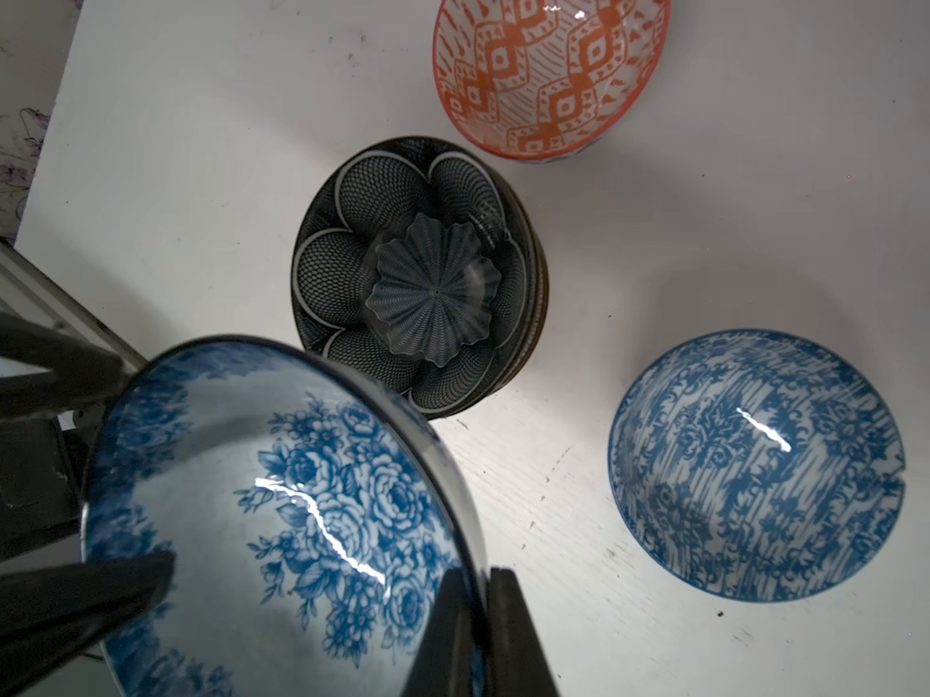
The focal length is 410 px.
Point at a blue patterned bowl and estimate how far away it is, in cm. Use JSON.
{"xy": [755, 443], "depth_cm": 22.2}
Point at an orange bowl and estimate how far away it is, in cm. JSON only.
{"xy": [542, 69], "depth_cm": 24.7}
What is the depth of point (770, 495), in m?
0.22
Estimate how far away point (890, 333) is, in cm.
21.2
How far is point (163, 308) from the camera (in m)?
0.36
